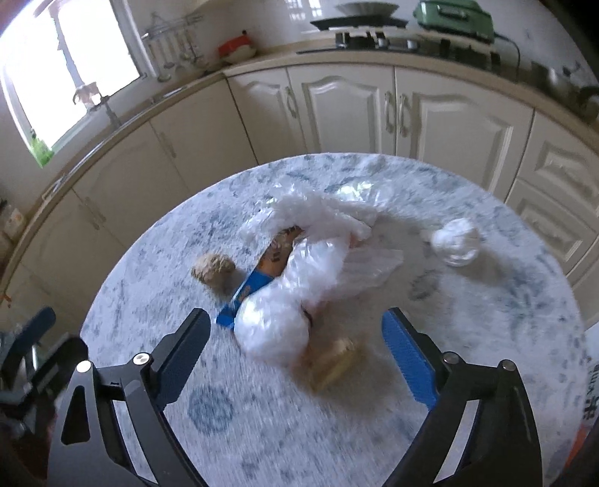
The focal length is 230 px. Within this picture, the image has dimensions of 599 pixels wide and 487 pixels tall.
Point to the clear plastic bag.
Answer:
(300, 262)

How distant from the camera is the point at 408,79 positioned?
1.408ft

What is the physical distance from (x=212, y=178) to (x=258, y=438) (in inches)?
46.53

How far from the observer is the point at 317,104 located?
698 millimetres

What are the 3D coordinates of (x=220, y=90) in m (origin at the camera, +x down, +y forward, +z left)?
(-0.741, 0.875, 0.350)

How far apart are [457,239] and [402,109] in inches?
22.53

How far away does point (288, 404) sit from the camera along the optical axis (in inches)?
4.60

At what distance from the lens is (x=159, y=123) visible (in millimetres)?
759

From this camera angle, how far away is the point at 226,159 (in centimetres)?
111.4

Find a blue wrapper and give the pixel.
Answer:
(249, 290)

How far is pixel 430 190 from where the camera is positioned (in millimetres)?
195

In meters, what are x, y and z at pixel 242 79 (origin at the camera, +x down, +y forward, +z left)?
(-0.728, 0.798, 0.224)

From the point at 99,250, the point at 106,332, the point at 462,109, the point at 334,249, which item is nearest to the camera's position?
the point at 334,249

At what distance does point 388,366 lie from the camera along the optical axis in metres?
0.12

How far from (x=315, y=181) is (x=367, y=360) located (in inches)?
7.11

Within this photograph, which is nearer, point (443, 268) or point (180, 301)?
point (443, 268)

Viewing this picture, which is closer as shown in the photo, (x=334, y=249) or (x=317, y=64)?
(x=334, y=249)

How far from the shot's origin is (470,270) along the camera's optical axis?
0.452 ft

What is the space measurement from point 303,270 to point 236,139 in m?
1.17
